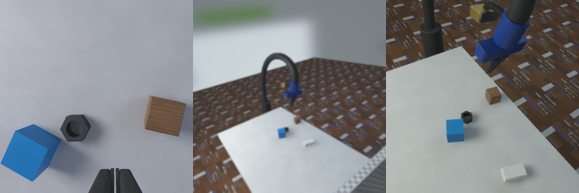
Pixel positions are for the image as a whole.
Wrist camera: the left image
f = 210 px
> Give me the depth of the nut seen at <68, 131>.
27.2 centimeters
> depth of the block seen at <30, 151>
24.5 centimeters
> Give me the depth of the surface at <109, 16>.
26.4 centimeters
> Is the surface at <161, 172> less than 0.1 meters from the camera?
no
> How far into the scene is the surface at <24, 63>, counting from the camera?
28.9 centimeters
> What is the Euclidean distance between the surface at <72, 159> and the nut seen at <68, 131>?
4.2 centimeters
